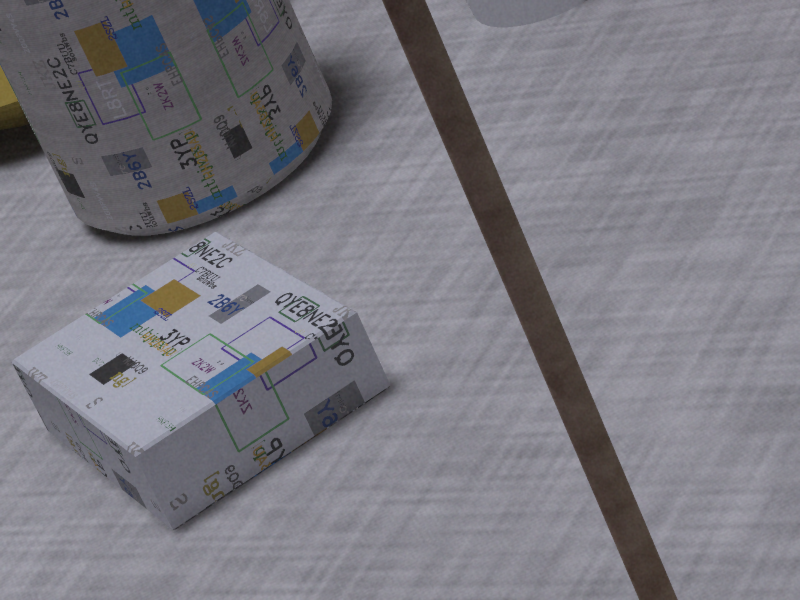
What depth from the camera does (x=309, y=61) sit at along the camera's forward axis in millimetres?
888

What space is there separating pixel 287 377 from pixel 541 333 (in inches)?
9.06

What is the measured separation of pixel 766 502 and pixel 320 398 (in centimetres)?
13.8

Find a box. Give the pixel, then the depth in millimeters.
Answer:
(201, 376), 747 millimeters

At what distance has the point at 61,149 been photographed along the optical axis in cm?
87.4

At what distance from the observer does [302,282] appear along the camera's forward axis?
2.521 feet

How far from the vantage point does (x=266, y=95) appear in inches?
34.13

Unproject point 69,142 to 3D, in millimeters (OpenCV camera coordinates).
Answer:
(-95, -45, 868)

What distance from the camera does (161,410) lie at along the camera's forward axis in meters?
0.740

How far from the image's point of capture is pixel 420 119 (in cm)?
88.2

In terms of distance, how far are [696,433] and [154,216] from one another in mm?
237

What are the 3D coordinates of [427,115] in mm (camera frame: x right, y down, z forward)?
(8, -54, 882)

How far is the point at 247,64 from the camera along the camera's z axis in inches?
33.89

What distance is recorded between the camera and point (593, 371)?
0.727 meters

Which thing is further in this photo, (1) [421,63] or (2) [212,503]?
(2) [212,503]

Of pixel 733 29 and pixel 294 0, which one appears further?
pixel 294 0

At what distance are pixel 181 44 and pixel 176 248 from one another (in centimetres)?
6.1

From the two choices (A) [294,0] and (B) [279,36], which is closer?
(B) [279,36]
